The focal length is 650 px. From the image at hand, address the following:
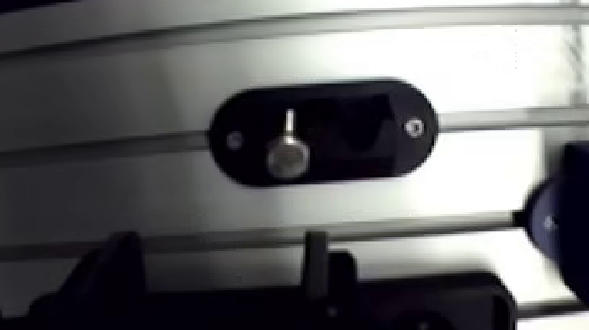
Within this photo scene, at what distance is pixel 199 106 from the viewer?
0.301m

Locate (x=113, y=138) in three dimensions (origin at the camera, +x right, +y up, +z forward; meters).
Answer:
(-0.088, 0.013, 0.305)

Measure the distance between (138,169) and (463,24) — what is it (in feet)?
0.557

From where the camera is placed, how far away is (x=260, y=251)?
1.025ft

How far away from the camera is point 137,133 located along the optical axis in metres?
0.304

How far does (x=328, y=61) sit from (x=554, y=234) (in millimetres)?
137

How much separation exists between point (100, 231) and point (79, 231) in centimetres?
1.1

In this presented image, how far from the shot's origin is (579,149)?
276 millimetres

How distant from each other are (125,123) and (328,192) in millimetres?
103

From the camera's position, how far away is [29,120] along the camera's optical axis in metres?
0.306

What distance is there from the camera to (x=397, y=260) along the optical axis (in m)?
0.312

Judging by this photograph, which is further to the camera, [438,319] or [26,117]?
[26,117]

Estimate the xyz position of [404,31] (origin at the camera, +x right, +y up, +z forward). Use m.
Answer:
(0.050, 0.062, 0.291)

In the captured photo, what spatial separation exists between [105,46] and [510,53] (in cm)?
19.5

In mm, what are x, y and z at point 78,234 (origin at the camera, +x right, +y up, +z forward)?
(-110, -35, 314)

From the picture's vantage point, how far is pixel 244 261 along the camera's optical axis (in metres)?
0.314

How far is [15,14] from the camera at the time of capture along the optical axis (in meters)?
0.297

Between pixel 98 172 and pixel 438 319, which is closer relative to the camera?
pixel 438 319

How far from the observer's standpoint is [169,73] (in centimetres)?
29.9

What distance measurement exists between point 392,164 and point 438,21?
0.236 feet
